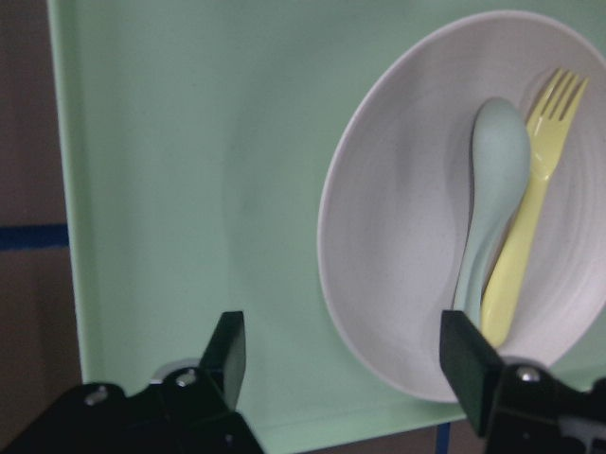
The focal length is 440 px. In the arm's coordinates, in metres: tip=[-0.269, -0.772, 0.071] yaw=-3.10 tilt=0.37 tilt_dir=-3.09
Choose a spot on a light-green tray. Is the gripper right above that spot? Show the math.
Light-green tray: at (204, 111)
Spot straight below the gripper: (290, 280)
Offset right in the picture ≈ -0.037 m
Offset up in the picture ≈ 0.081 m
Picture right, in the arm's axes = (cos(yaw), sin(yaw)) = (cos(-3.10), sin(-3.10)) = (-0.999, -0.042)
Picture up, in the arm's axes = (-sin(yaw), cos(yaw)) = (0.042, -0.999)
Move = offset right × picture right + offset up × picture up = -0.037 × (-0.999, -0.042) + 0.081 × (0.042, -0.999) = (0.040, -0.079) m
New position = tip + move = (-0.269, -0.772) + (0.040, -0.079) = (-0.229, -0.851) m
Length of the move = √(0.040² + (-0.079)²) = 0.089 m
Lined up (within 0.02 m)? 0.089 ≥ 0.02, so no
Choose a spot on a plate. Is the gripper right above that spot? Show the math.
Plate: at (396, 200)
Spot straight below the gripper: (290, 280)
Offset right in the picture ≈ 0.057 m
Offset up in the picture ≈ 0.036 m
Picture right, in the arm's axes = (cos(yaw), sin(yaw)) = (cos(-3.10), sin(-3.10)) = (-0.999, -0.042)
Picture up, in the arm's axes = (-sin(yaw), cos(yaw)) = (0.042, -0.999)
Move = offset right × picture right + offset up × picture up = 0.057 × (-0.999, -0.042) + 0.036 × (0.042, -0.999) = (-0.055, -0.038) m
New position = tip + move = (-0.269, -0.772) + (-0.055, -0.038) = (-0.324, -0.810) m
Length of the move = √((-0.055)² + (-0.038)²) = 0.067 m
Lined up (within 0.02 m)? 0.067 ≥ 0.02, so no
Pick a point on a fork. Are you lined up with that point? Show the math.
Fork: at (550, 120)
Spot straight below the gripper: (290, 280)
Offset right in the picture ≈ 0.144 m
Offset up in the picture ≈ 0.075 m
Picture right, in the arm's axes = (cos(yaw), sin(yaw)) = (cos(-3.10), sin(-3.10)) = (-0.999, -0.042)
Picture up, in the arm's axes = (-sin(yaw), cos(yaw)) = (0.042, -0.999)
Move = offset right × picture right + offset up × picture up = 0.144 × (-0.999, -0.042) + 0.075 × (0.042, -0.999) = (-0.141, -0.081) m
New position = tip + move = (-0.269, -0.772) + (-0.141, -0.081) = (-0.410, -0.853) m
Length of the move = √((-0.141)² + (-0.081)²) = 0.163 m
Lined up (within 0.02 m)? 0.163 ≥ 0.02, so no
